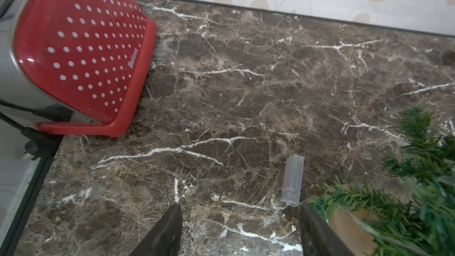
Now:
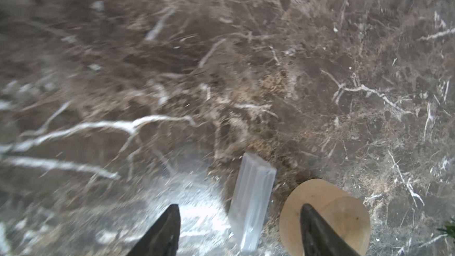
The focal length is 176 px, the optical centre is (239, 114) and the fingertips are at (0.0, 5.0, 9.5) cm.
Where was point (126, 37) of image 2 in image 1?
[230, 104]
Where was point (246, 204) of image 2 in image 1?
[288, 179]
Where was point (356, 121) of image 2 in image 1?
[366, 146]
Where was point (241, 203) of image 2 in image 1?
[286, 182]
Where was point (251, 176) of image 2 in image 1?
[291, 161]
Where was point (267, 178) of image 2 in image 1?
[299, 161]
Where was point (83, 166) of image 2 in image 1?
[209, 157]
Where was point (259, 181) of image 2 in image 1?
[295, 162]
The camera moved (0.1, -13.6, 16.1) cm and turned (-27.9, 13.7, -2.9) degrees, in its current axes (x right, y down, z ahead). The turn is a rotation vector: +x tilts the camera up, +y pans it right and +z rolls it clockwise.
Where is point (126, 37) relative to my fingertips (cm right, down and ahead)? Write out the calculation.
Same point in image 1: (230, 104)
Lens distortion: small
Corrected for the turn = (230, 104) rotated by (27.9, -13.7, 2.9) degrees = (183, 2)
Shift in x = 183 − 126 = 57 px
Pixels from centre = 183 − 239 = -56 px
Depth = (focal length × move right − pixels from centre × move ahead) / shift = (176 × 0.1 − (-56) × 16.1) / 57 = (17.6 − (-901.6)) / 57 = 919.2 / 57 = 16.1 cm
Right of the camera ≈ -10.4 cm
Down from the camera ≈ -6.7 cm
Offset = (right, down, depth) − fingertips = (-10.4, -6.7, 16.1) − (0.0, 5.0, 9.5) = (-10.4, -11.7, 6.6) cm
Between the fingers? no
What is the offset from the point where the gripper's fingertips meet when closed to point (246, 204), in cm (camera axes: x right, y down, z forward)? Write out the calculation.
Same point in image 1: (288, 179)
Lens distortion: small
Corrected for the turn = (288, 179) rotated by (27.9, -13.7, 2.9) degrees = (242, 91)
Shift in y = 91 − 204 = -113 px
Pixels from centre = 91 − 114 = -23 px
Depth = (focal length × move down − pixels from centre × move ahead) / shift = (176 × (-13.6) − (-23) × 16.1) / (-113) = (-2393.6 − (-370.3)) / (-113) = -2023.3 / (-113) = 17.9 cm
Right of the camera ≈ 0.7 cm
Down from the camera ≈ 8.6 cm
Offset = (right, down, depth) − fingertips = (0.7, 8.6, 17.9) − (0.0, 5.0, 9.5) = (0.7, 3.6, 8.4) cm
Between the fingers? no
